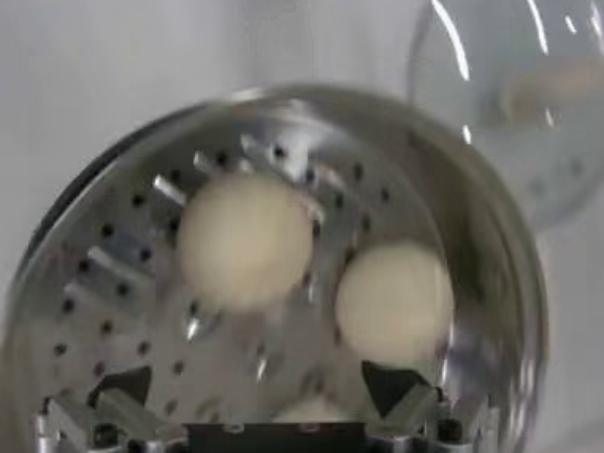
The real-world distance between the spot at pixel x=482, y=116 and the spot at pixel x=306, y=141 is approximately 30.6 centimetres.
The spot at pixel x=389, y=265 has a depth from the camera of 32.5 centimetres.
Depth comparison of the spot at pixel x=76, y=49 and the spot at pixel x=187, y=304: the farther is the spot at pixel x=76, y=49.
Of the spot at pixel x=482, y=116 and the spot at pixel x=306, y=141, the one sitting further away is the spot at pixel x=482, y=116.
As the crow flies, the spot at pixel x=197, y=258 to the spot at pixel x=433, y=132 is 13.0 centimetres.
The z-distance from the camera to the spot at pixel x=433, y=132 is 25.9 centimetres.
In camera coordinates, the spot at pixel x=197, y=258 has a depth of 26.2 centimetres.
